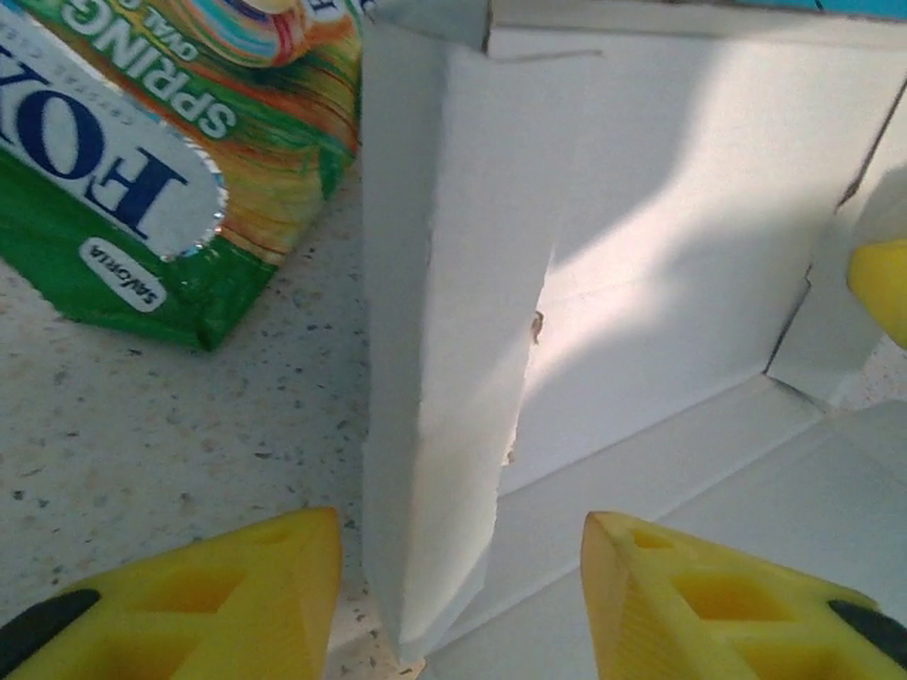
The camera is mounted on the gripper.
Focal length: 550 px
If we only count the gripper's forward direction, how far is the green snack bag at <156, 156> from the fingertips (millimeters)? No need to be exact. Roughly 77 mm
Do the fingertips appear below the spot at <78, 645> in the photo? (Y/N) N
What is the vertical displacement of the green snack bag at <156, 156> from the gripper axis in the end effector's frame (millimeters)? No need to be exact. Up 51 mm
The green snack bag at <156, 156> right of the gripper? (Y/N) N
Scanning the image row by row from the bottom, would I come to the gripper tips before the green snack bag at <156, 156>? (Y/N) Y
